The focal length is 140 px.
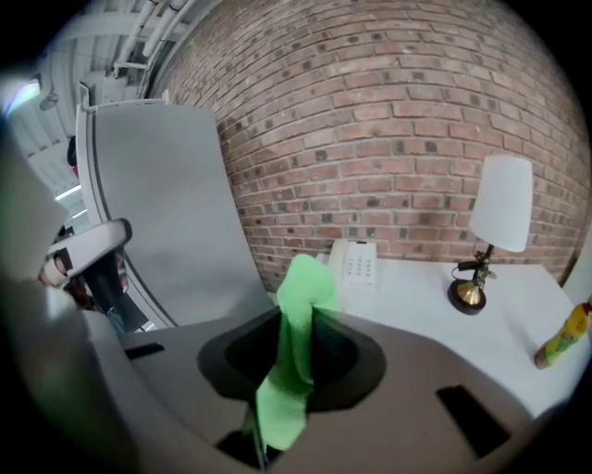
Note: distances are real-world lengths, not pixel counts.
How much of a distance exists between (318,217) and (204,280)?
54.0 centimetres

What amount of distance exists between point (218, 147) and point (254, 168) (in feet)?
0.64

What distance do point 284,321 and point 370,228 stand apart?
0.49 metres

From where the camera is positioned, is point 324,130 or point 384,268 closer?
point 324,130

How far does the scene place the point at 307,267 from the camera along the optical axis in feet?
0.35

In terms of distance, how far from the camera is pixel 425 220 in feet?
1.26

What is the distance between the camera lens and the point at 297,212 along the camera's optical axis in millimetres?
593

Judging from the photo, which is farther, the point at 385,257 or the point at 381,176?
the point at 385,257

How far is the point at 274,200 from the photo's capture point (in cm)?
61.5

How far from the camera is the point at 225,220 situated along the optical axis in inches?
23.45

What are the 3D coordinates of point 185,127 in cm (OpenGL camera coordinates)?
(-43.0, 42.2, -36.4)

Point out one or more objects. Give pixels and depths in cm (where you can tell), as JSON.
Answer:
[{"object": "bright green cloth", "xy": [301, 311], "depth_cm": 9.3}, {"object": "white shade", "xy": [499, 214]}, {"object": "white desk phone", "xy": [353, 259], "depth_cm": 46.1}]

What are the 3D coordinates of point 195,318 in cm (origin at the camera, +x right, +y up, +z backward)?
(-41.6, -33.0, -44.8)

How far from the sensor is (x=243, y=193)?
67.1 cm

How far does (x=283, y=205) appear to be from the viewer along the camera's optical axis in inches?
23.84

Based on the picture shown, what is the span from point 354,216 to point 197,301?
705 millimetres

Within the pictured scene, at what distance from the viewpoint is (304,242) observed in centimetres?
64.7

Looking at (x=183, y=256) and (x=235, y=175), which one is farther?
(x=235, y=175)
